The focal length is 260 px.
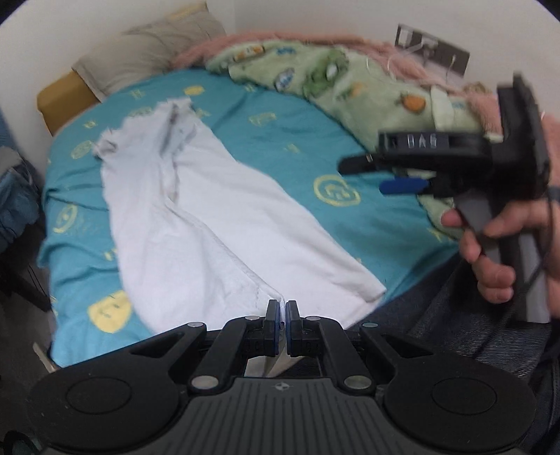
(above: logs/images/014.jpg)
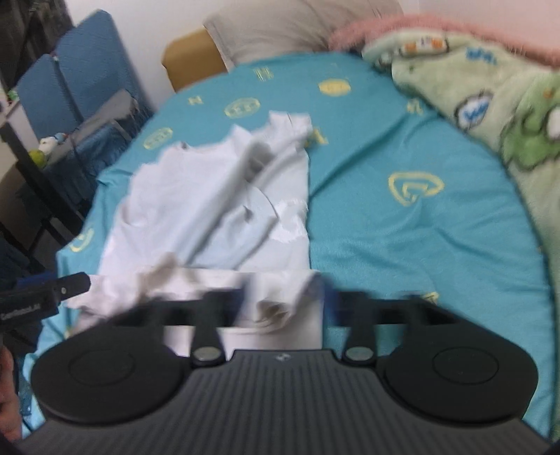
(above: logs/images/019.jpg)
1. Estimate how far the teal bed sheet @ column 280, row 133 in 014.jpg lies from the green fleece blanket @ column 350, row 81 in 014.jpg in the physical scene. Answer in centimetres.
approx. 28.0 centimetres
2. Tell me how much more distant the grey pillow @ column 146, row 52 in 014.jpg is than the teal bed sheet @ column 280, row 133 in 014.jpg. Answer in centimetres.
approx. 24.8 centimetres
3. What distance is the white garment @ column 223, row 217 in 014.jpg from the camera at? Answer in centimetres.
approx. 39.7 centimetres
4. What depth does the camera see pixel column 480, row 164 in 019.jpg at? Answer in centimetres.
approx. 27.4 centimetres
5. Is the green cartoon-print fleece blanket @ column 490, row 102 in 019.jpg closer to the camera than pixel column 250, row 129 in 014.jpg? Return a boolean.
true
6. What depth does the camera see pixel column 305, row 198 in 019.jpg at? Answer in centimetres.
approx. 27.4 centimetres
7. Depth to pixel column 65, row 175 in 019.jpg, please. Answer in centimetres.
approx. 74.6 centimetres
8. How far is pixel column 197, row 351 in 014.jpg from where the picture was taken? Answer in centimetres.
approx. 8.4 centimetres
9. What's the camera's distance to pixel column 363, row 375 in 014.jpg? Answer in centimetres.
approx. 6.3 centimetres
